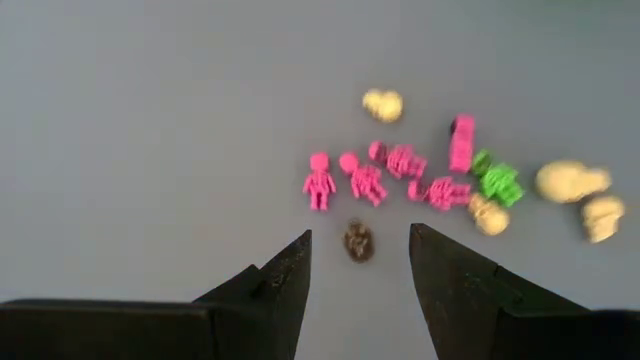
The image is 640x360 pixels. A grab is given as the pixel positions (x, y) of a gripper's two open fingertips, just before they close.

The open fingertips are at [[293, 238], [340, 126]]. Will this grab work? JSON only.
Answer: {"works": true}

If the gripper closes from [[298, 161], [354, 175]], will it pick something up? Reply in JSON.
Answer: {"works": false, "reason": "blocked"}

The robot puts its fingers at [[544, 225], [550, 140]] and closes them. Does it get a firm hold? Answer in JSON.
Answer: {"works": true}

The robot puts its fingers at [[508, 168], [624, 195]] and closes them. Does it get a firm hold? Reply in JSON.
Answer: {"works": false, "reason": "blocked"}

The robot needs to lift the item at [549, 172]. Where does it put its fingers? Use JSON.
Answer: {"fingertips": [[546, 213], [578, 157]]}

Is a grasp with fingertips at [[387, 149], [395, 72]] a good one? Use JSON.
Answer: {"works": false, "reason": "blocked"}

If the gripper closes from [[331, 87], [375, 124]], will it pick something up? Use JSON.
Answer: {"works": false, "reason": "slips"}

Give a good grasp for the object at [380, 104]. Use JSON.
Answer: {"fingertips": [[360, 89], [405, 127]]}

